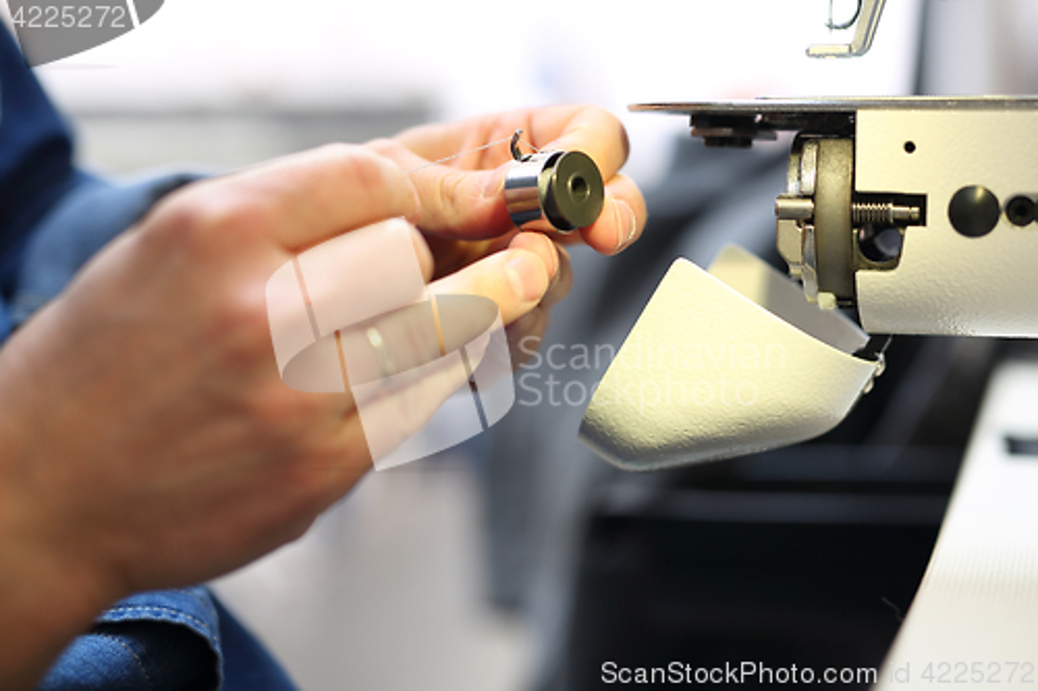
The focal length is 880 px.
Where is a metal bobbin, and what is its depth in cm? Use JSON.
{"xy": [553, 189], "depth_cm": 20.4}
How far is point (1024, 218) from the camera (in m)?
0.172
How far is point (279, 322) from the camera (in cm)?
16.3
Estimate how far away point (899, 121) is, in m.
0.172
